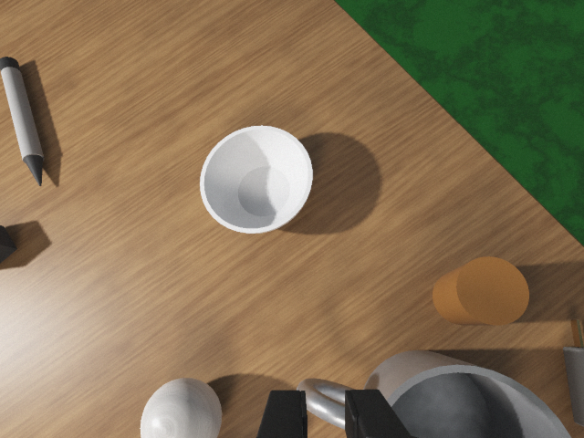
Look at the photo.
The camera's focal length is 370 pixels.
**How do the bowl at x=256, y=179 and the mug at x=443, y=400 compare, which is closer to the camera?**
The mug.

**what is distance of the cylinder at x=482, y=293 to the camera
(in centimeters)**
19 cm.

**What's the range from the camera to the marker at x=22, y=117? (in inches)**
13 in.

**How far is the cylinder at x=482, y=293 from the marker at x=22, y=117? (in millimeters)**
382 mm.

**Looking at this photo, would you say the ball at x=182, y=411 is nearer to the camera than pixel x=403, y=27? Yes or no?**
Yes.

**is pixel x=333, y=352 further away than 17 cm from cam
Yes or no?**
Yes.

